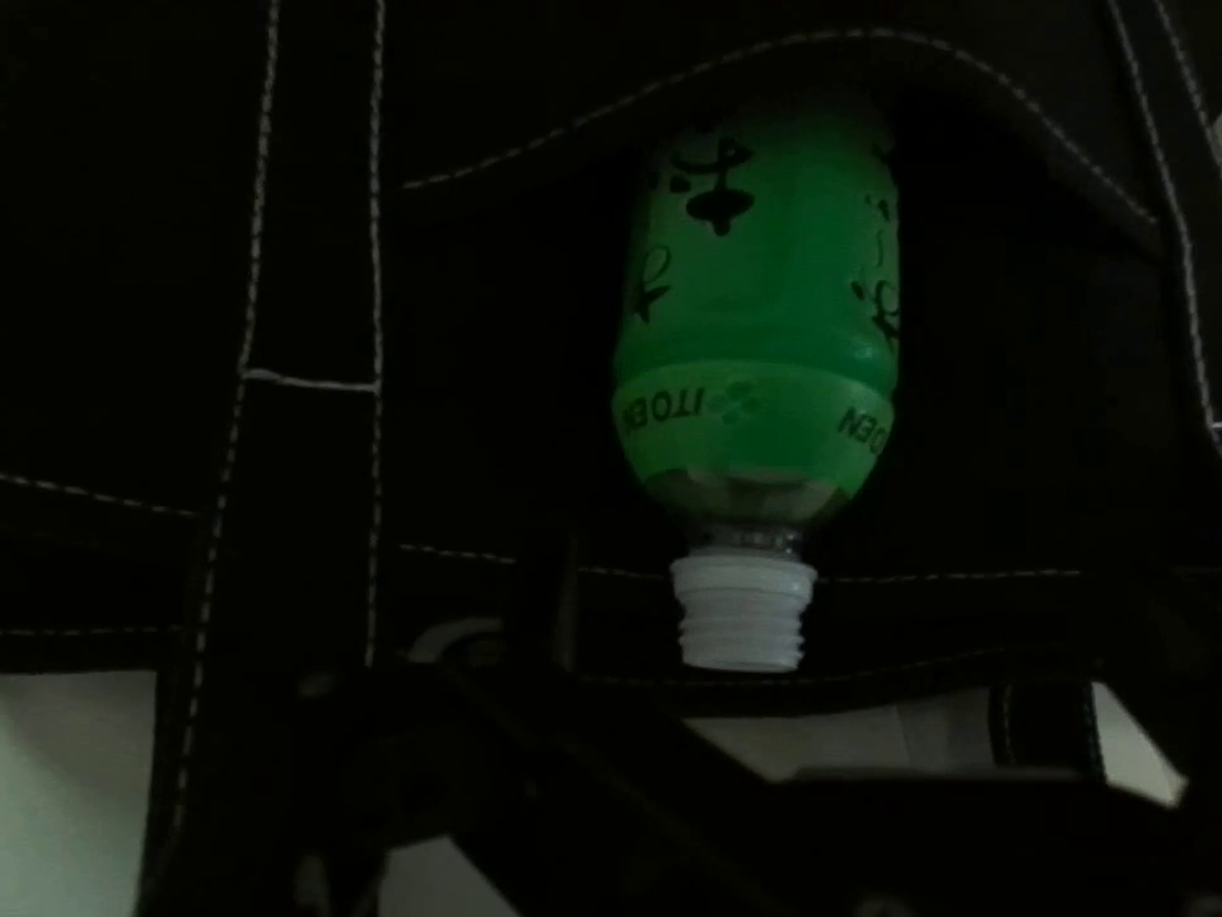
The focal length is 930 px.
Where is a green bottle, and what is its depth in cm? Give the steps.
Position in the image: (768, 292)
Opposite edges: (612, 371), (898, 381)
Apparent size = √((898 − 612)² + (381 − 371)²) = 286 px
Real size ≈ 5.8 cm
Distance = focal length × real size / apparent size = 930 × 5.8 / 286 = 18.9 cm
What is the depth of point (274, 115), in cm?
20.1
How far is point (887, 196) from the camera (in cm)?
20.1
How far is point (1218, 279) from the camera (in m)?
0.229
